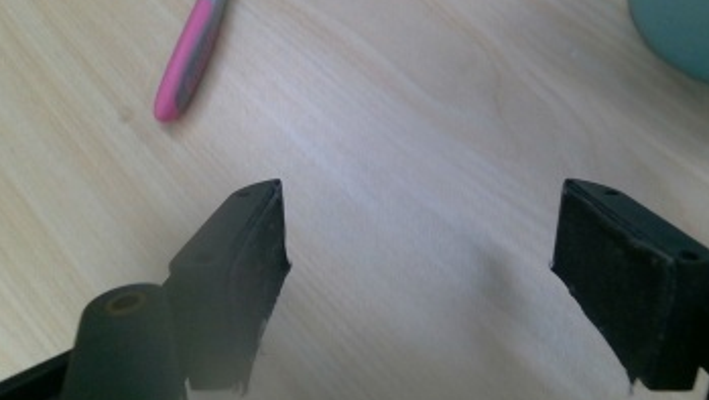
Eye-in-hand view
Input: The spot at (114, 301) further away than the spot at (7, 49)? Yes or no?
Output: no
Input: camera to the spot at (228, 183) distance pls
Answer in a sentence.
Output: Relative to the camera, the spot at (228, 183) sits at a depth of 15 centimeters.
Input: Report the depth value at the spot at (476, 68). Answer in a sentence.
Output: Looking through the camera, the spot at (476, 68) is about 15 centimeters away.
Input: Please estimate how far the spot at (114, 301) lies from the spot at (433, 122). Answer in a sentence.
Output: The 3D distance between the spot at (114, 301) and the spot at (433, 122) comes to 11 centimeters.
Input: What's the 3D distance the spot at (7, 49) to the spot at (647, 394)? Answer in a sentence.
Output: In the real scene, the spot at (7, 49) and the spot at (647, 394) are separated by 25 centimeters, point to point.
